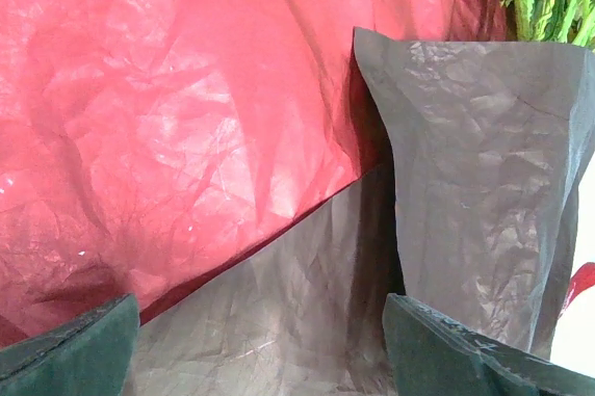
Left of the end effector or right of it, where's the wrapping paper at <79, 141>? Tell me briefly. -> The wrapping paper at <79, 141>? left.
If we only count the gripper's forward direction, how far is the wrapping paper at <79, 141> from the fingertips? Tell me briefly. -> Looks like 33 millimetres.
